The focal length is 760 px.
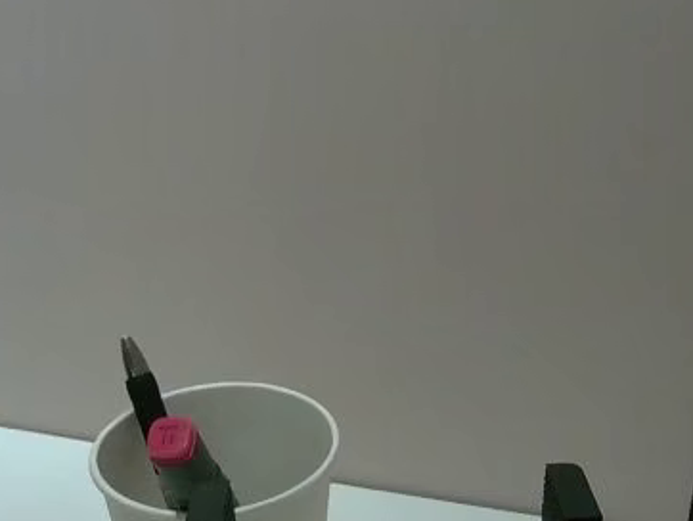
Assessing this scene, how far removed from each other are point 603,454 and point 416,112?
0.665 ft

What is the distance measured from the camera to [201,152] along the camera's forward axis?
1.319ft

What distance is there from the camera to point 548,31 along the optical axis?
331mm

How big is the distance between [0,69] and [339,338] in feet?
0.78

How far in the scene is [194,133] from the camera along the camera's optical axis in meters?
0.40

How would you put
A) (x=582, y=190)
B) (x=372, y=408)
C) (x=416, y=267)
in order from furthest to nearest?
(x=372, y=408)
(x=416, y=267)
(x=582, y=190)

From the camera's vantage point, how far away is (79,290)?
45.7cm

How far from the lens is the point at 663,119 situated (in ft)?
1.08

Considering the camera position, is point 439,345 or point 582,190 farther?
point 439,345

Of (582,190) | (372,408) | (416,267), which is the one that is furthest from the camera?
(372,408)

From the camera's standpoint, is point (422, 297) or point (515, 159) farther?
point (422, 297)

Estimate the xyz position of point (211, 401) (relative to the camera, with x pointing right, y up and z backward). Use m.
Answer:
(-0.058, -0.060, -0.324)

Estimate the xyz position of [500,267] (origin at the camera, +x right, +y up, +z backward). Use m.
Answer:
(0.077, -0.003, -0.373)

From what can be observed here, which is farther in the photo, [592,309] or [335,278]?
[335,278]

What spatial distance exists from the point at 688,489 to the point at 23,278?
0.40 m

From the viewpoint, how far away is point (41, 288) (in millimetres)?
464

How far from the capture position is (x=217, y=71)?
384 millimetres

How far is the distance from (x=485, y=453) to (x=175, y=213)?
0.707 ft

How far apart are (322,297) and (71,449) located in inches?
7.77

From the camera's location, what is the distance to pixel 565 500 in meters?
0.15

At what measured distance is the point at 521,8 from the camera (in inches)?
13.02

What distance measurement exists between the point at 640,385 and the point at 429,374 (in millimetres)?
108

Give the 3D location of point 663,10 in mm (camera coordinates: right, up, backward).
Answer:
(134, 105, -314)
